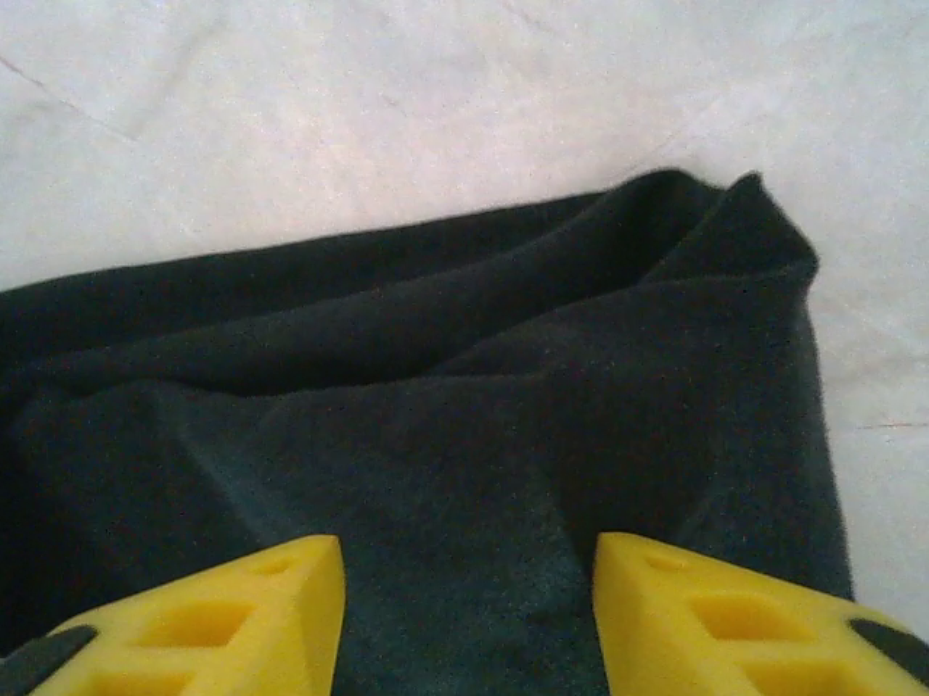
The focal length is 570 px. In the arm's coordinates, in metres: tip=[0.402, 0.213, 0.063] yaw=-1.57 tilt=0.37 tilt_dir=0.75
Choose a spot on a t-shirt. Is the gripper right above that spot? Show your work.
T-shirt: pixel (436, 421)
Spot straight below the gripper: (479, 538)
Offset right in the picture ≈ -0.010 m
Offset up in the picture ≈ 0.020 m
Picture right, in the arm's axes = (cos(yaw), sin(yaw)) = (cos(-1.57), sin(-1.57)) = (0.001, -1.000)
Picture up, in the arm's axes = (-sin(yaw), cos(yaw)) = (1.000, 0.001)
Move = offset right * picture right + offset up * picture up = -0.010 * (0.001, -1.000) + 0.020 * (1.000, 0.001) = (0.020, 0.010) m
Target = tip + move = (0.402, 0.213) + (0.020, 0.010) = (0.422, 0.223) m
Length of the move = sqrt(0.020^2 + 0.010^2) = 0.022 m
Lined up (within 0.02 m)? 0.022 >= 0.02, so no
